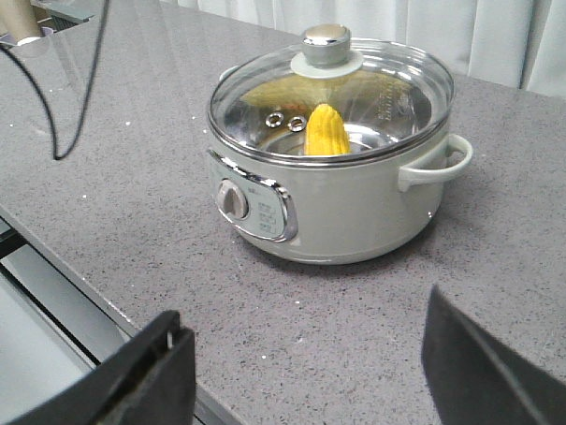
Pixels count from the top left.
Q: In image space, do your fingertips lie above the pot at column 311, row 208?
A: no
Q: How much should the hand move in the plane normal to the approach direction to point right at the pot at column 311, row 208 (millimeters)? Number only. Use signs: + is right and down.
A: [7, 62]
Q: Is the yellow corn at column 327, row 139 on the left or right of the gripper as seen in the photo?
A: right
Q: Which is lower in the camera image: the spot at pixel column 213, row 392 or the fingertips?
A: the spot at pixel column 213, row 392
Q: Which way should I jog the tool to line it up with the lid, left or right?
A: right
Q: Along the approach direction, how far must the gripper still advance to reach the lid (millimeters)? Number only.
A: 336
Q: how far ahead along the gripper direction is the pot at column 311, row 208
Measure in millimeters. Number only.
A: 270
